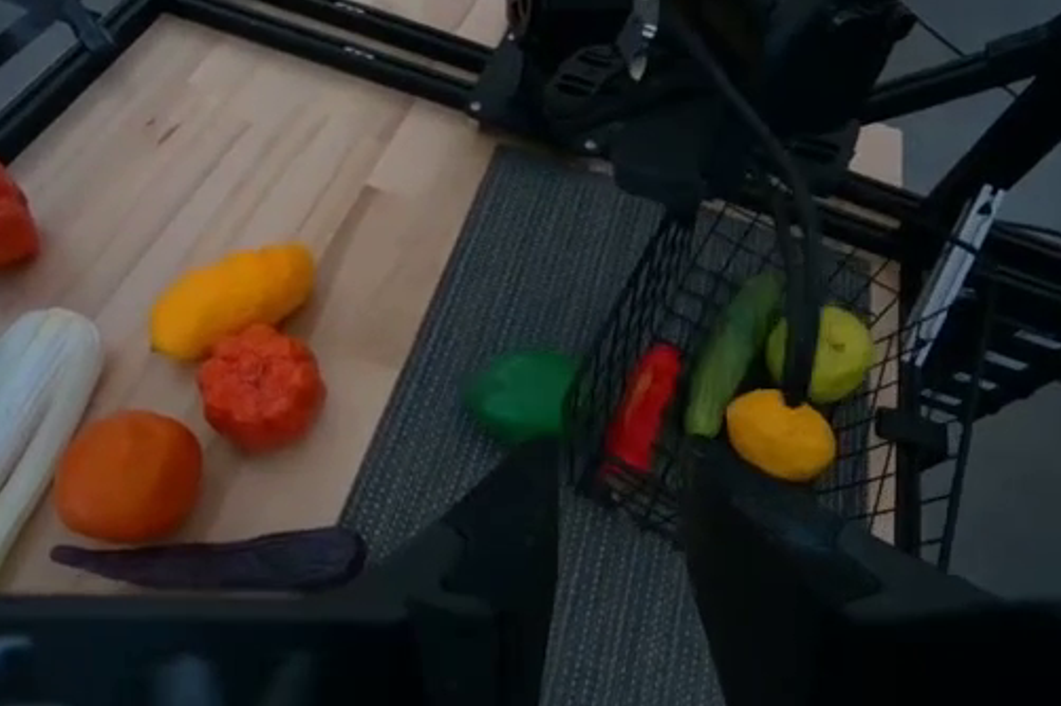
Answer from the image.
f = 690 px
Which way in the image, up or down, should the robot move the red pepper at 635,428 to put it at the basket at 711,250? up
If the basket at 711,250 were picked up and set down at the dark purple eggplant at 311,559, which way would it have moved across the image: left or right? left
In this wrist-camera shot, is the dark purple eggplant at 311,559 to the right or the left of the red pepper at 635,428? left
In the picture, does the path from the yellow pepper at 242,292 to the red pepper at 635,428 go down or up? down
Horizontal direction for moving the yellow pepper at 242,292 to the basket at 711,250? (left/right) right
If the robot picked up the red pepper at 635,428, which way would it have to carry it in the image to reach the dark purple eggplant at 311,559, down or up? down
With respect to the camera, is the basket at 711,250 moved farther or closer when it's brought to the dark purple eggplant at 311,559? closer
